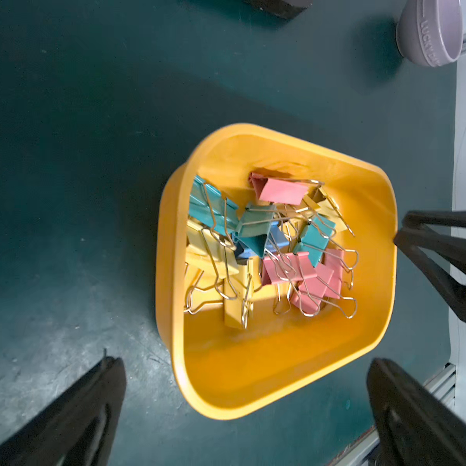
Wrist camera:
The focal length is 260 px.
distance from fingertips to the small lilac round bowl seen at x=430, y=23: 17.6 inches
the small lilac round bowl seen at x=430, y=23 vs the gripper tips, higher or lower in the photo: higher
